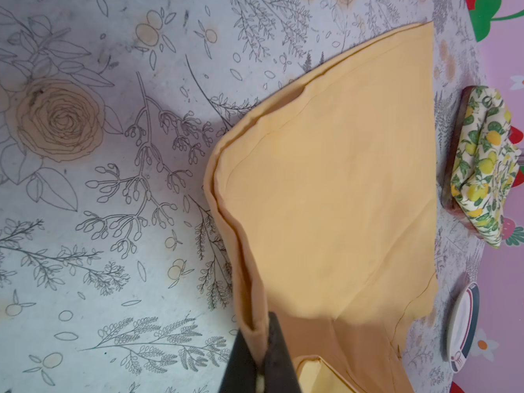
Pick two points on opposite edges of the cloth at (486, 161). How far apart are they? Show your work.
Physical size ≈ 20.8 cm
Endpoints: (473, 225), (501, 96)
Apparent size = √((501 - 473)² + (225 - 96)²) = 132 px
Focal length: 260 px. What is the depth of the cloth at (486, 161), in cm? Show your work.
Depth = focal length · physical size / apparent size = 260 · 20.8 / 132 = 41.0 cm
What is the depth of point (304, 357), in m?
0.241
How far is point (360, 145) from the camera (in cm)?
28.4
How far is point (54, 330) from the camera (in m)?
0.142
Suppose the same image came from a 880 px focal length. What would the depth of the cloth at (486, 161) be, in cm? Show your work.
Depth = focal length · physical size / apparent size = 880 · 20.8 / 132 = 138.7 cm
